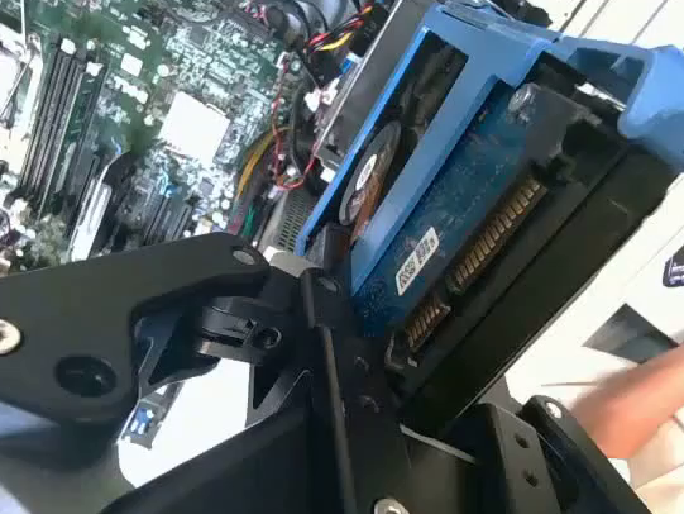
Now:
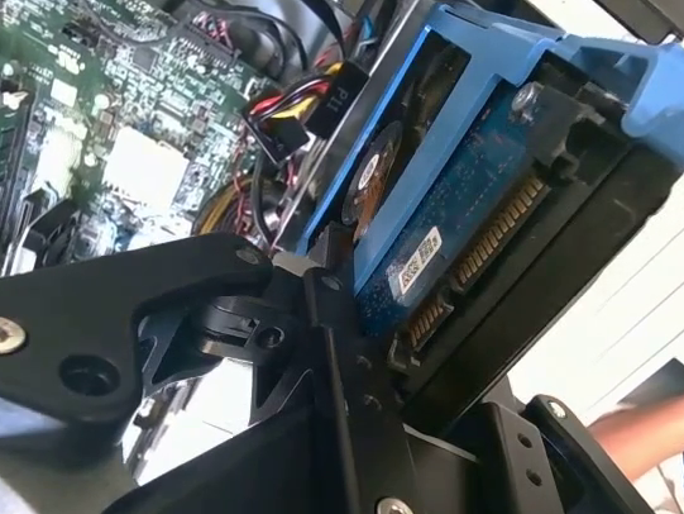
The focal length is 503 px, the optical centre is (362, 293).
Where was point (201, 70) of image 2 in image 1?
[244, 44]
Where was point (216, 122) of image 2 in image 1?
[253, 88]
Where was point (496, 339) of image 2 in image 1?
on the gripper
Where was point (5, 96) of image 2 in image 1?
[89, 65]
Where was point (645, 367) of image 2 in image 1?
[608, 306]
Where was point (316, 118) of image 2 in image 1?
[355, 41]
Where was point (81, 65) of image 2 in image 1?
[147, 41]
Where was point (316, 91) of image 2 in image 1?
[353, 27]
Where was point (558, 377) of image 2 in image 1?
hidden
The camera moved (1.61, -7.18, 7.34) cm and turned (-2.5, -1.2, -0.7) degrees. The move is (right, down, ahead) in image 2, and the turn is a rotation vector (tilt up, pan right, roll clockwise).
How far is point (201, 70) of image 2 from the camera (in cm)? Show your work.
Same point in image 1: (244, 44)
Lens distortion: small
With the camera's turn undone = (244, 44) rotated by (2.5, 1.2, 0.7) degrees = (256, 16)
Shift in x = 256 − 201 = 55 px
Pixels from centre = 256 − 362 = -106 px
Depth = (focal length × move right − pixels from centre × move ahead) / shift = (503 × 1.61 − (-106) × 7.34) / 55 = (809.83 − (-778.04)) / 55 = 1587.87 / 55 = 28.9 cm
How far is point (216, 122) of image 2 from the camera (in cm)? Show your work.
Same point in image 1: (253, 88)
Lens distortion: small
With the camera's turn undone = (253, 88) rotated by (2.5, 1.2, 0.7) degrees = (265, 62)
Shift in y = 62 − 122 = -60 px
Pixels from centre = 62 − 293 = -231 px
Depth = (focal length × move down − pixels from centre × move ahead) / shift = (503 × (-7.18) − (-231) × 7.34) / (-60) = (-3611.54 − (-1695.54)) / (-60) = -1916 / (-60) = 31.9 cm
